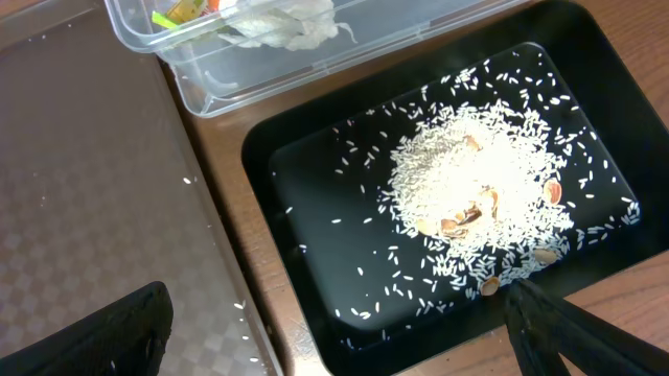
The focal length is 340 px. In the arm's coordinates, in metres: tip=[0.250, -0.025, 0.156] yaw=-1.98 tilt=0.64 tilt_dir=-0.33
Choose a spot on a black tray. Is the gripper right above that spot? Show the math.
Black tray: pixel (554, 25)
Where the gripper would land: (344, 278)
Error right in the picture ~ 0.163 m
Error up in the picture ~ 0.190 m
Picture right, in the arm's axes = (cos(yaw), sin(yaw)) = (cos(-1.98), sin(-1.98)) = (-0.398, -0.917)
Picture up, in the arm's axes = (-sin(yaw), cos(yaw)) = (0.917, -0.398)
Move = error right * picture right + error up * picture up = 0.163 * (-0.398, -0.917) + 0.190 * (0.917, -0.398) = (0.109, -0.225) m
Target = tip + move = (0.250, -0.025) + (0.109, -0.225) = (0.359, -0.250) m
Length of the move = sqrt(0.109**2 + (-0.225)**2) = 0.250 m
Lined up (within 0.02 m)? 0.250 >= 0.02, so no
